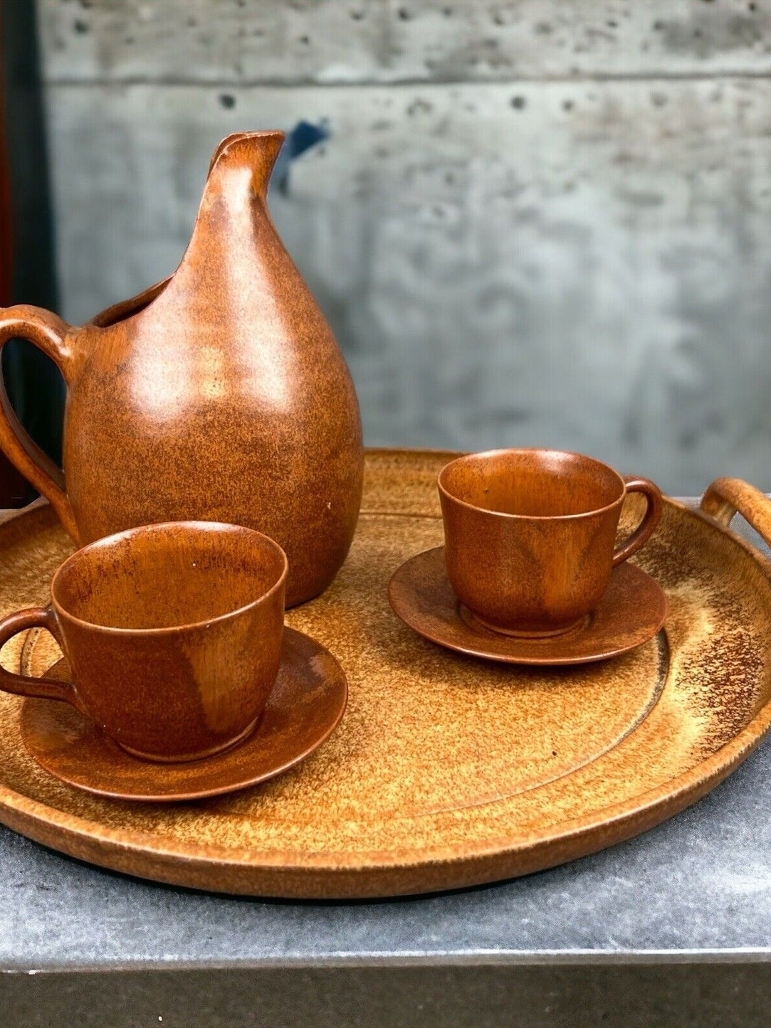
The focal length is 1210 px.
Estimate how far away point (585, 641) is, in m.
0.613
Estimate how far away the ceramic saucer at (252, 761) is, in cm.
49.8
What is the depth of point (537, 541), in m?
0.588
